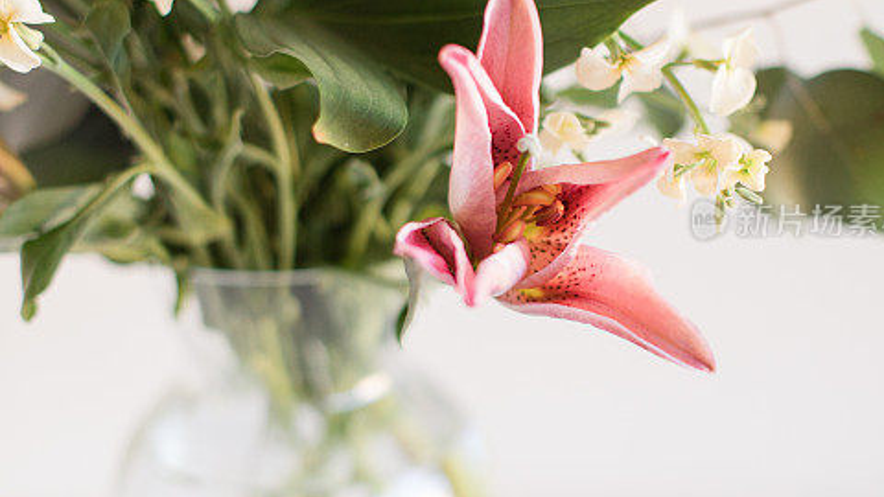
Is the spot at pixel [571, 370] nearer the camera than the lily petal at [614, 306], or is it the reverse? Pretty sure it's the lily petal at [614, 306].
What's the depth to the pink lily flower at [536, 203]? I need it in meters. Its depth is about 0.710 m.
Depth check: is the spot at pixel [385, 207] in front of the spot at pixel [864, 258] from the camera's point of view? Yes
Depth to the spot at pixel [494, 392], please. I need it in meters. Close to 1.356 m.
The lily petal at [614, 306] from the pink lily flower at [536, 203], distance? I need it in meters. About 0.043 m, straight-line.
